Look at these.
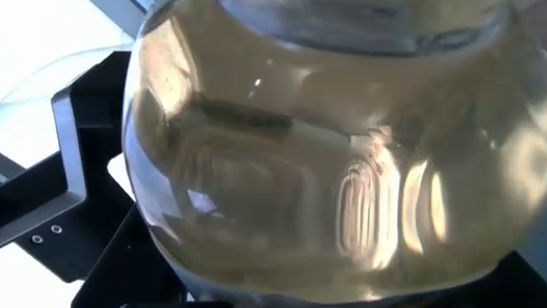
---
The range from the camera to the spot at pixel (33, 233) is two hundred forty-seven millimetres.
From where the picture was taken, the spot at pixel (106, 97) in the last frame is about two hundred millimetres away.
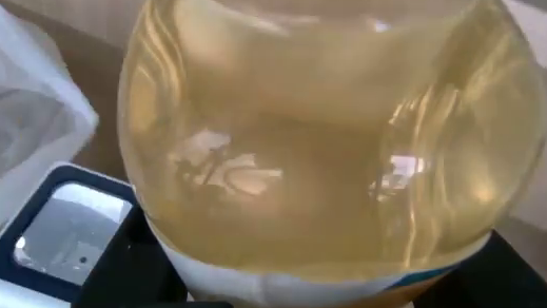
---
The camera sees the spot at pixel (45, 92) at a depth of three hundred forty-four millimetres.
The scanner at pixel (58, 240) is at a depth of two hundred thirty-two millimetres.
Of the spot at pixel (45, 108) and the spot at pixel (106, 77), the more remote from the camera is the spot at pixel (106, 77).
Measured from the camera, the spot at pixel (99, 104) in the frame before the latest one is two hundred two millimetres away.
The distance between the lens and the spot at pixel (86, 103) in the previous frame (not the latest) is two hundred millimetres.
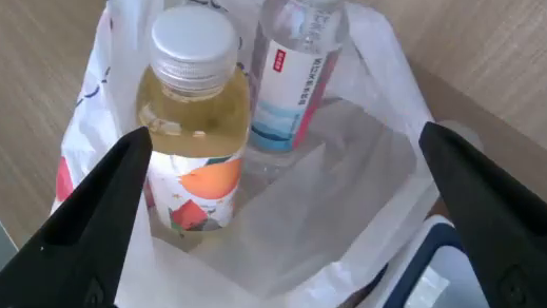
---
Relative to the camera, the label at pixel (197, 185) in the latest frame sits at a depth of two hundred four millimetres.
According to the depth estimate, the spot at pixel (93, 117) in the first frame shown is two hundred five millimetres from the camera.
